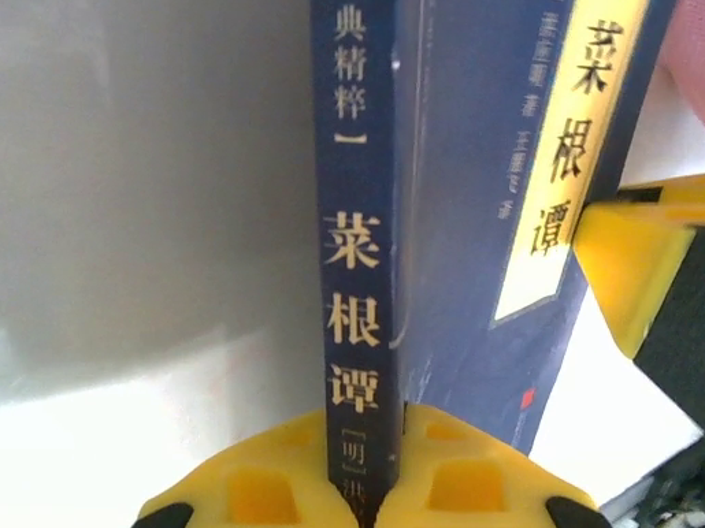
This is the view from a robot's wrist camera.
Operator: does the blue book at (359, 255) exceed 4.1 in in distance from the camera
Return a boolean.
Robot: False
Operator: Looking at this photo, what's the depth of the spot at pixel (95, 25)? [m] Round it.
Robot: Around 0.07 m.
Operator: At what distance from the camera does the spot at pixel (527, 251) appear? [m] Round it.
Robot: Around 0.14 m.
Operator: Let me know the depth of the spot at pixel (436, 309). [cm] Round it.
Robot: Around 12 cm.
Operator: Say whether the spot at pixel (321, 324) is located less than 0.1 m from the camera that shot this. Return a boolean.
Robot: False
